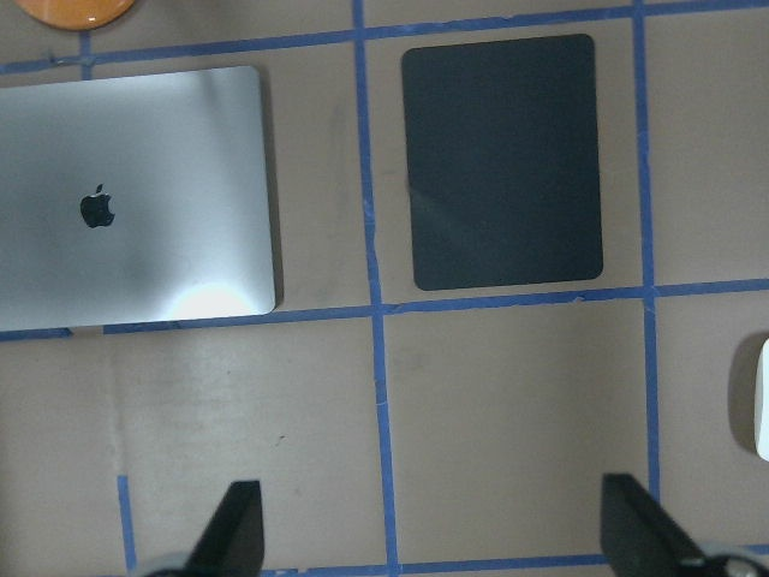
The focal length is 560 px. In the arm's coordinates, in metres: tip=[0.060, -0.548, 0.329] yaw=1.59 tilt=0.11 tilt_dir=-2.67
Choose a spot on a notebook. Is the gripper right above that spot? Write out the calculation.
Notebook: at (135, 207)
Going straight down, the gripper lands at: (421, 348)
Gap right in the picture ≈ -0.249 m
Gap up in the picture ≈ 0.133 m
Picture right, in the arm's axes = (cos(yaw), sin(yaw)) = (cos(1.59), sin(1.59)) = (-0.019, 1.000)
Picture up, in the arm's axes = (-sin(yaw), cos(yaw)) = (-1.000, -0.019)
Move = gap right × picture right + gap up × picture up = -0.249 × (-0.019, 1.000) + 0.133 × (-1.000, -0.019) = (-0.128, -0.252) m
Target = tip + move = (0.060, -0.548) + (-0.128, -0.252) = (-0.068, -0.800) m
Length of the move = √((-0.128)² + (-0.252)²) = 0.283 m
Lined up (within 0.02 m)? 0.283 ≥ 0.02, so no
